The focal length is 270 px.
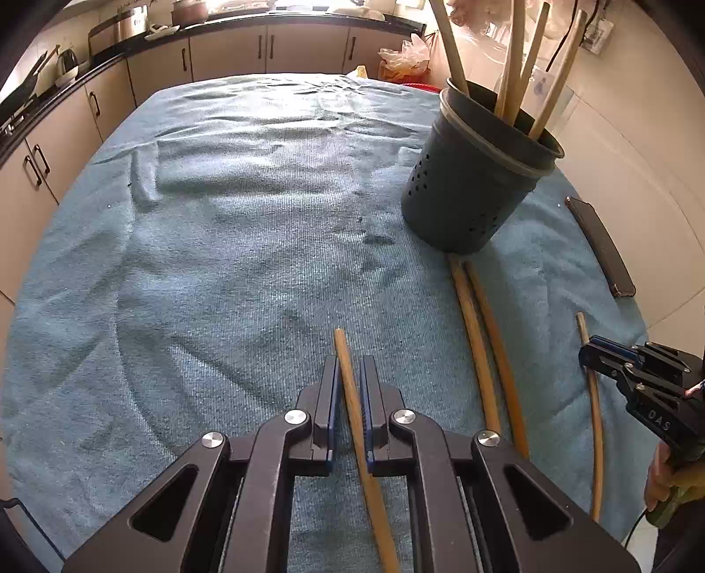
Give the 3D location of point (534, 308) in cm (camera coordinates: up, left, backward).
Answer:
(-1.1, -14.1, -17.4)

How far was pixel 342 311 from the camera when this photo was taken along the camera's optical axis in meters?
0.146

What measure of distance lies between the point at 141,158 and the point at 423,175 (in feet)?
0.856

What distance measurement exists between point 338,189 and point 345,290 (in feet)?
0.283

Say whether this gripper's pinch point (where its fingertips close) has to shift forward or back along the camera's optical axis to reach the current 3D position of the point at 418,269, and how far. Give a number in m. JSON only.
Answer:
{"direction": "forward", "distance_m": 0.040}

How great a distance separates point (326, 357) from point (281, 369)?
2.3 centimetres

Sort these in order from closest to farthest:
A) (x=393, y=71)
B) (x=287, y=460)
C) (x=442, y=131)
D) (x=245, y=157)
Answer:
(x=287, y=460) → (x=442, y=131) → (x=245, y=157) → (x=393, y=71)

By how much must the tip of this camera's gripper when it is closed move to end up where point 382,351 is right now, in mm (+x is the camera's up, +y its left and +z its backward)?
(4, -17, -9)

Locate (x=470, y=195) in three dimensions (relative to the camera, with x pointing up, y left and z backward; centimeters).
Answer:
(5.6, -6.9, -13.8)

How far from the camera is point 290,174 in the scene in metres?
0.193

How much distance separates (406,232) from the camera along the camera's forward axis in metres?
0.184

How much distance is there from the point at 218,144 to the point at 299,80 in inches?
8.53

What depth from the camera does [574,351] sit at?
0.534 feet

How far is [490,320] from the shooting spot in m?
0.158

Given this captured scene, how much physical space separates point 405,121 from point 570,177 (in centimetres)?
44.5

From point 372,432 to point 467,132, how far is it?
139 mm

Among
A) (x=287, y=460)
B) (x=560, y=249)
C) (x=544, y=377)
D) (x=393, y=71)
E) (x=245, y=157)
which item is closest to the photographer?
(x=287, y=460)

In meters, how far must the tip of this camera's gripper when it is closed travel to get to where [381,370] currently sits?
0.017

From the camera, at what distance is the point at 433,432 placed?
0.067 meters

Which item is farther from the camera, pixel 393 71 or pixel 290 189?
pixel 393 71

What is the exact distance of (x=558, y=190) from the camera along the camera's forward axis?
29.7 cm

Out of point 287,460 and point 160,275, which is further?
point 160,275

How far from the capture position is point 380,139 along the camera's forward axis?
24.4cm

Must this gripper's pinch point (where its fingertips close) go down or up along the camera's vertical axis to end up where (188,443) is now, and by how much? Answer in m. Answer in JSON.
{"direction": "down", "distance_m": 0.036}

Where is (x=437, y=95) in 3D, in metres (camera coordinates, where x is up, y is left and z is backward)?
(0.357, -0.157, -0.375)

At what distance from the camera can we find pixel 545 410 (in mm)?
135

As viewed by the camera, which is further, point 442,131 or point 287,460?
point 442,131
